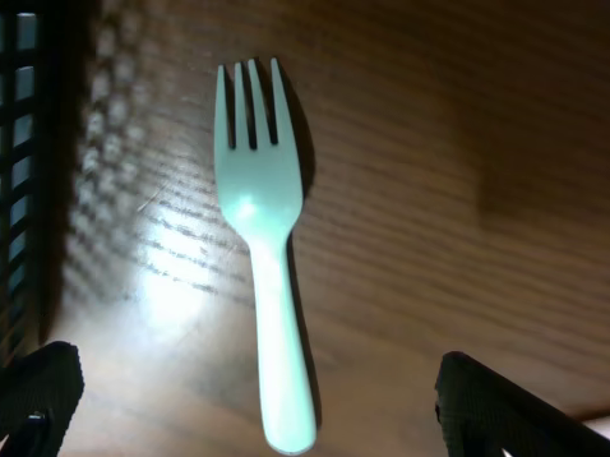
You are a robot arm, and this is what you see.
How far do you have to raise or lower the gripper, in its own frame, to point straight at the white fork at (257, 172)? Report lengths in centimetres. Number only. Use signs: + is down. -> -3.5
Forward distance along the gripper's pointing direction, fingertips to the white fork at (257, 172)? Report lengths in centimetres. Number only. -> 4.8
